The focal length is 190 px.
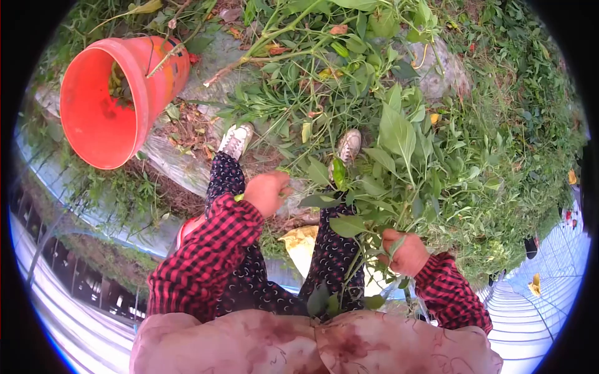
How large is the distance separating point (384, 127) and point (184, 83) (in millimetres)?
631

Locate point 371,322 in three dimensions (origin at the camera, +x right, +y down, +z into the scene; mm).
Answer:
(88, 171, 190)

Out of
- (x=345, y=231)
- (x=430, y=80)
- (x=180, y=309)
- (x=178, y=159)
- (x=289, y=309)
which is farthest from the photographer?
(x=178, y=159)

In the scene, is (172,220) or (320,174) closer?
(320,174)

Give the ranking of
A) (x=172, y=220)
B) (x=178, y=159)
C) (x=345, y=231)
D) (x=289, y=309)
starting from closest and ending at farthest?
(x=289, y=309) < (x=345, y=231) < (x=178, y=159) < (x=172, y=220)

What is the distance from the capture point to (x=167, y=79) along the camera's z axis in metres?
0.326

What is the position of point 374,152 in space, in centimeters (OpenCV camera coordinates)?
(15.4, -7.6, 38.5)

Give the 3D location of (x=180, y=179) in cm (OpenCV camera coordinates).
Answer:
(-55.4, -4.3, 74.8)

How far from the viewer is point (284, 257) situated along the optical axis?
120.5cm

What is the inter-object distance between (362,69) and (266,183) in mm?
481

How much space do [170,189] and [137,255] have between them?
1515mm

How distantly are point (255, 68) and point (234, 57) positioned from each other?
7.8 centimetres

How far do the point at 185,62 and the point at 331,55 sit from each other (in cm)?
45.9

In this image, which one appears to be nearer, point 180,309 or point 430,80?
point 180,309

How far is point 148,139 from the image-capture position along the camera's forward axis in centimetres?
61.7

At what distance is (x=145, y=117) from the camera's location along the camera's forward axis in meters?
0.264

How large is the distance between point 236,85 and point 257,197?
1.324 ft

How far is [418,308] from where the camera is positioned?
1.266 feet

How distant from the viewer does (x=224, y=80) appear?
50.6 centimetres

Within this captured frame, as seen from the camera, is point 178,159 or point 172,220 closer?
point 178,159

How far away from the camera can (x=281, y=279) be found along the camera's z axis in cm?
124.3

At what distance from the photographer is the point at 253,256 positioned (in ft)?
1.450

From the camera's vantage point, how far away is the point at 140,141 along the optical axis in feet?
0.937
